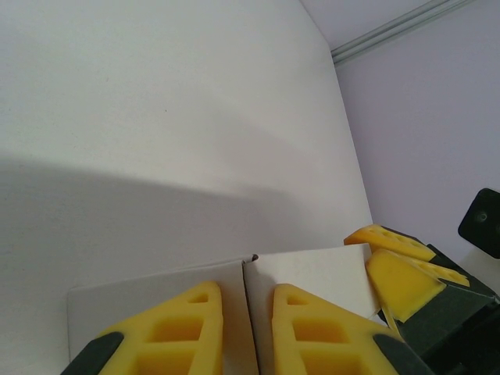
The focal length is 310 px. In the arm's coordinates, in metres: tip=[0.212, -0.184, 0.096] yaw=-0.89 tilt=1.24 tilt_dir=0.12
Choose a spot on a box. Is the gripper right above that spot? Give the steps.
Box: at (332, 273)
Spot straight below the gripper: (87, 313)
Gap right in the picture: about 0.050 m
Gap up in the picture: about 0.016 m
Picture right, in the arm's axes = (cos(yaw), sin(yaw)) = (cos(-0.89), sin(-0.89)) = (0.629, -0.777)
Picture up, in the arm's axes = (-sin(yaw), cos(yaw)) = (0.777, 0.629)
Move = gap right * picture right + gap up * picture up = 0.050 * (0.629, -0.777) + 0.016 * (0.777, 0.629) = (0.044, -0.029) m
New position = tip + move = (0.212, -0.184) + (0.044, -0.029) = (0.256, -0.213) m
Length of the move = sqrt(0.044^2 + (-0.029)^2) = 0.053 m
Lined up (within 0.02 m)? 0.053 >= 0.02, so no
